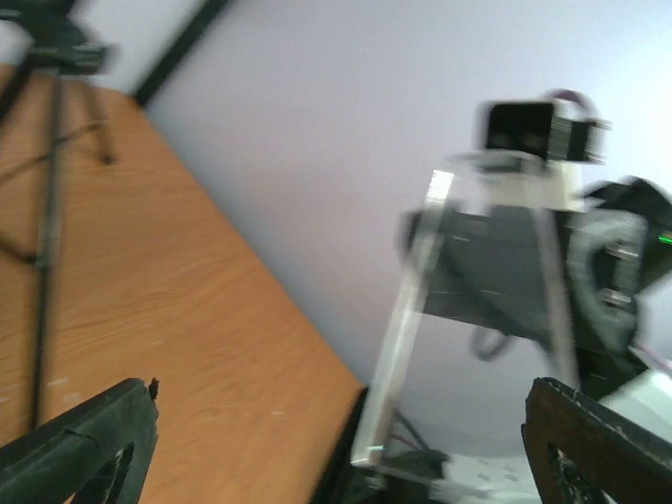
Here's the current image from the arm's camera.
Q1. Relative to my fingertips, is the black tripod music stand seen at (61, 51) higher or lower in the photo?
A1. higher

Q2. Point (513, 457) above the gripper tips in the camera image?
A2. no

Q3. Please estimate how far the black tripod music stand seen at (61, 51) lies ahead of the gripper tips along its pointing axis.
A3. 23.5 centimetres

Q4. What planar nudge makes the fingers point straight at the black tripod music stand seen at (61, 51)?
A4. 18.9 centimetres to the left; 8.0 centimetres up

